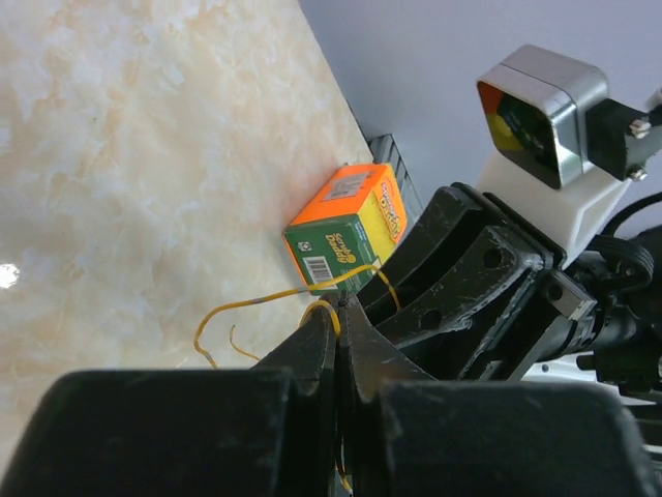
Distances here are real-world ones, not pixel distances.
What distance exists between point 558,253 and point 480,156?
0.48 metres

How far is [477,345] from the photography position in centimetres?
16.3

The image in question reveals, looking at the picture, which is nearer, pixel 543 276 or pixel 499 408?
pixel 499 408

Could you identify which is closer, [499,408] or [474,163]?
[499,408]

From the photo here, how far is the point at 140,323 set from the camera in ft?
0.75

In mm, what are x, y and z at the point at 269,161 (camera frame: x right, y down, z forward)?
(-57, -75, 345)

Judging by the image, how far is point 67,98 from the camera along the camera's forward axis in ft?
0.67

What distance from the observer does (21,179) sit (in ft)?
0.60

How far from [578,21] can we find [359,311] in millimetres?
468

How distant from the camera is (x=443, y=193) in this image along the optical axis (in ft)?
0.58

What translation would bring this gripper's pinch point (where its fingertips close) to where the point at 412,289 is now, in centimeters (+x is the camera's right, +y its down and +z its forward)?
(3.2, -0.1, 2.9)

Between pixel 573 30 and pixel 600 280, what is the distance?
0.36 meters

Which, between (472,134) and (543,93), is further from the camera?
(472,134)

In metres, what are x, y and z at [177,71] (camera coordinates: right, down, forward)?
(-0.106, -0.118, 0.267)

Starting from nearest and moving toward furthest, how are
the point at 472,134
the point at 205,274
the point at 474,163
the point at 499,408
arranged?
the point at 499,408 < the point at 205,274 < the point at 472,134 < the point at 474,163

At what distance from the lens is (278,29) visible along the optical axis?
14.76 inches

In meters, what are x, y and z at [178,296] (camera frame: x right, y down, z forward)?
(-0.099, 0.030, 0.253)

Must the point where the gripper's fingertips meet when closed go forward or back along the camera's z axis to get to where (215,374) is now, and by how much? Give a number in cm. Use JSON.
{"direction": "back", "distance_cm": 11.5}

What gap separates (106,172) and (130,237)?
0.123 ft

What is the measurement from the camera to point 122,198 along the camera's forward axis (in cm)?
22.6

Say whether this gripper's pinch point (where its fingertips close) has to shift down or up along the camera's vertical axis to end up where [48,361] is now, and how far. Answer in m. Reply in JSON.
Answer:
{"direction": "down", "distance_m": 0.033}

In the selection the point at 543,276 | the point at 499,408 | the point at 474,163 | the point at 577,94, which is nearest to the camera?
the point at 499,408

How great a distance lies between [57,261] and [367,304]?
15.1 cm

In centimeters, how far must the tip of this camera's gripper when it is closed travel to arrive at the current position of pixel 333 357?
6.3

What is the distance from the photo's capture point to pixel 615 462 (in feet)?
0.10

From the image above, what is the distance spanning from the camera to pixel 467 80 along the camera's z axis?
1.653 ft
